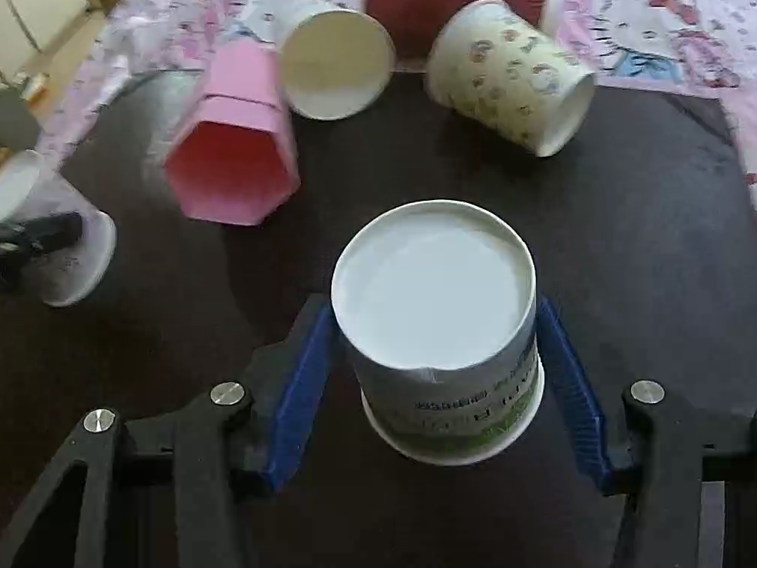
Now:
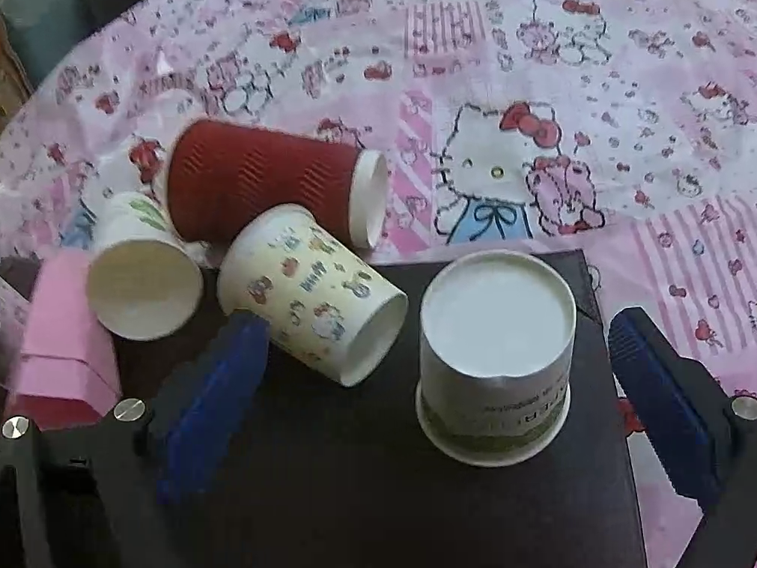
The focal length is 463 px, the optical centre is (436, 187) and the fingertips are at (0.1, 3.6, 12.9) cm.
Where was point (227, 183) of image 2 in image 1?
out of view
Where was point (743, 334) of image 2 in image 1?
out of view
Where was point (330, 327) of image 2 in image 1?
[547, 82]
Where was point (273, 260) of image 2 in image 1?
[493, 29]
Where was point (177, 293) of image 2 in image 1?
[364, 80]
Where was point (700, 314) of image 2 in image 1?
out of view
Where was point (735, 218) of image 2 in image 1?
out of view
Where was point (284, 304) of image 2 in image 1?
[501, 63]
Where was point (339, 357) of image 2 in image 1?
[551, 110]
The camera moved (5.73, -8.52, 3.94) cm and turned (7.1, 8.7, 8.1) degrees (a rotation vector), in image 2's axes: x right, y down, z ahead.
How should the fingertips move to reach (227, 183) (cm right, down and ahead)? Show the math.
In image 1: out of view, so can't triangulate
Depth ≈ 24.5 cm
Right of the camera ≈ -12.0 cm
Down from the camera ≈ -0.2 cm
Offset = (right, down, depth) − fingertips = (-12.0, -0.2, 24.5) − (0.1, 3.6, 12.9) = (-12.1, -3.8, 11.6) cm
Is that point where the fingertips would close? no
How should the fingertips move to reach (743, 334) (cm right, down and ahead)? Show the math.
In image 1: out of view, so can't triangulate
Depth ≈ 19.1 cm
Right of the camera ≈ 15.8 cm
Down from the camera ≈ 7.6 cm
Offset = (right, down, depth) − fingertips = (15.8, 7.6, 19.1) − (0.1, 3.6, 12.9) = (15.7, 4.0, 6.2) cm
Is that point where the fingertips would close? no
